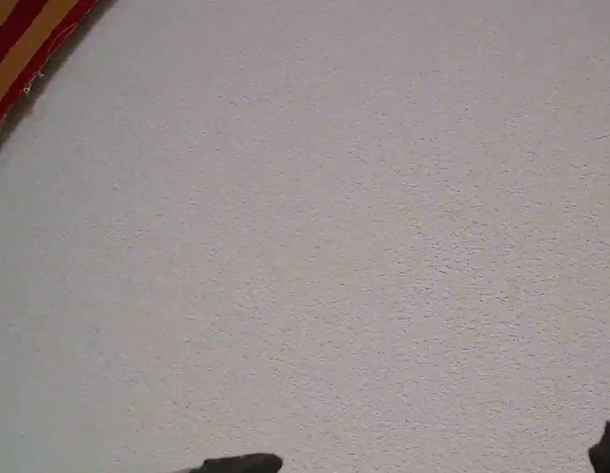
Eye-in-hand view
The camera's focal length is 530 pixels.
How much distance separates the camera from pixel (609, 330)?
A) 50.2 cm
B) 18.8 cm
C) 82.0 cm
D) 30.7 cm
D)

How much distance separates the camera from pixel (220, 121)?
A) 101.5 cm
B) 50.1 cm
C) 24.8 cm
B)

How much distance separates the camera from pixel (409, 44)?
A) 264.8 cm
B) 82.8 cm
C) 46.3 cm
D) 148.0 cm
C)

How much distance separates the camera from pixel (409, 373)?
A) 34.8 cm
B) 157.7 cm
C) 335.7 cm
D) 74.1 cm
A)

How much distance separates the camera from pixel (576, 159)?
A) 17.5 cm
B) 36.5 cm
B)

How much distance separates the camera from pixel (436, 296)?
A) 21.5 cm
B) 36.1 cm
B)

